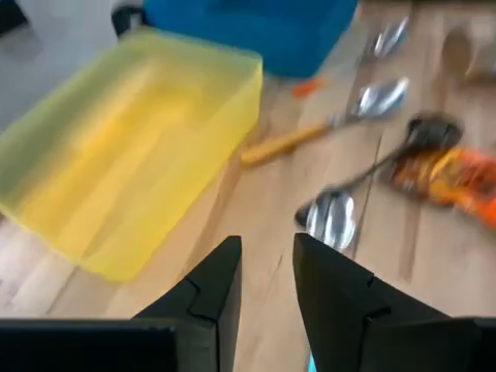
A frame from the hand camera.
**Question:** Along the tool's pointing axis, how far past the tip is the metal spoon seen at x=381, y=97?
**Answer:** The metal spoon seen at x=381, y=97: 26.7 cm.

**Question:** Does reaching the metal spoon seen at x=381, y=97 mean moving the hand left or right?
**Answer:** Going by the photo, right.

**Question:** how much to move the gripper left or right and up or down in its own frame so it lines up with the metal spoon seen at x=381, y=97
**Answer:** Shift 14.2 cm to the right and 2.6 cm up.

